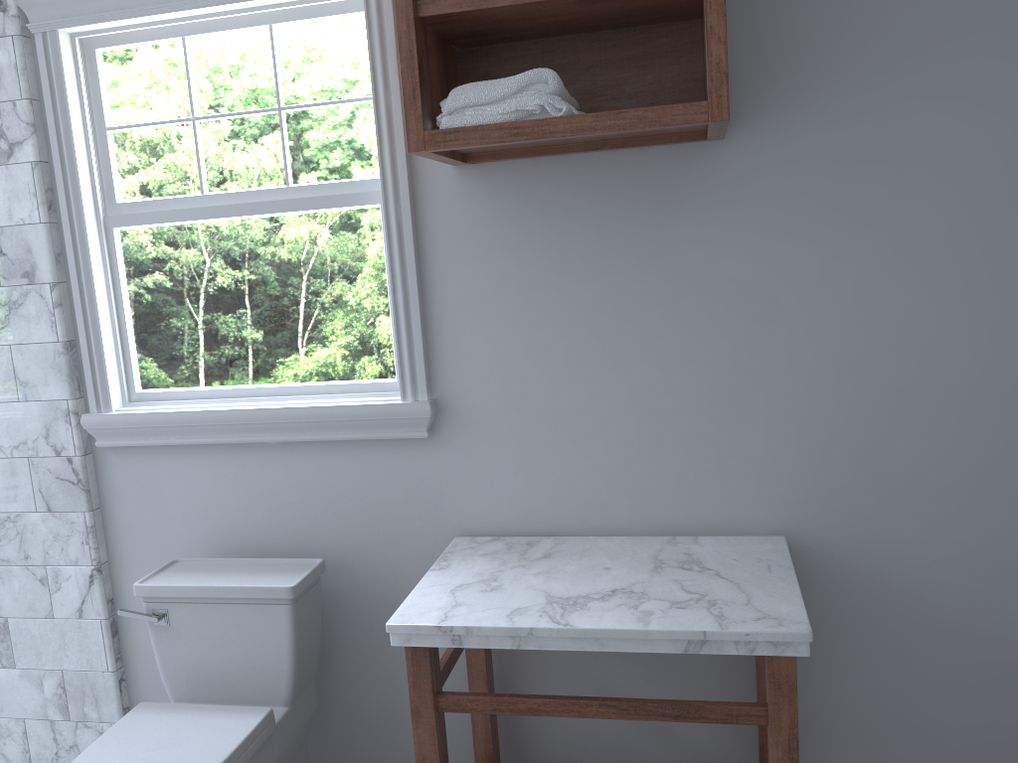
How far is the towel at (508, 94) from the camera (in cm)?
191.0
